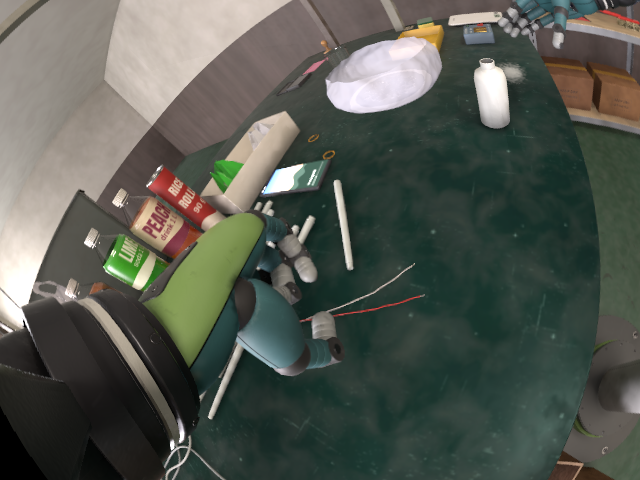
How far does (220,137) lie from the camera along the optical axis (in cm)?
379.3

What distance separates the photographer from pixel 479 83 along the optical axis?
252mm

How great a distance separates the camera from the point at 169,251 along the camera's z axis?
44.9 centimetres

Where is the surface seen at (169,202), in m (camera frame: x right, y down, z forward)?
(-0.307, -0.076, 0.442)

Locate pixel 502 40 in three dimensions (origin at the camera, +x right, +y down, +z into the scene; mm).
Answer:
(515, -563, 406)

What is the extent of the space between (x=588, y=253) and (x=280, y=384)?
39.2cm

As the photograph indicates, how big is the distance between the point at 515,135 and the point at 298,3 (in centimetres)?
207.1

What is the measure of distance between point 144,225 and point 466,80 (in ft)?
2.342

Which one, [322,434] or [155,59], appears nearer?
[322,434]

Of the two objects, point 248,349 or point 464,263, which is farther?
point 464,263

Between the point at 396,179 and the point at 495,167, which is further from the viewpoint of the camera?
the point at 396,179

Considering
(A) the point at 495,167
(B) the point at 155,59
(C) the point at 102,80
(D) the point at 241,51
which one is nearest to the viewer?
(A) the point at 495,167

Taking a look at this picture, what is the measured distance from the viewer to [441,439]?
158 mm

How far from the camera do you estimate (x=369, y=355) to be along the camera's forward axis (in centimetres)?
24.2

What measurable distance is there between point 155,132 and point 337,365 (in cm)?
623.4

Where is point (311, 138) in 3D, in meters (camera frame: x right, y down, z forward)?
(-0.020, -0.238, 0.553)

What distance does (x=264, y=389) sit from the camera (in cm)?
27.9

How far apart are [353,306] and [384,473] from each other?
194mm

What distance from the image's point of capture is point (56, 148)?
9.061ft

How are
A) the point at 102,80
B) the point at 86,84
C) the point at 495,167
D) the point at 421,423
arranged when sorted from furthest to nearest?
1. the point at 102,80
2. the point at 86,84
3. the point at 495,167
4. the point at 421,423

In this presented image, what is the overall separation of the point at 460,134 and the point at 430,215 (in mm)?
165

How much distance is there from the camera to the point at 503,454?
117mm

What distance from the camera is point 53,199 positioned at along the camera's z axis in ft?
9.604
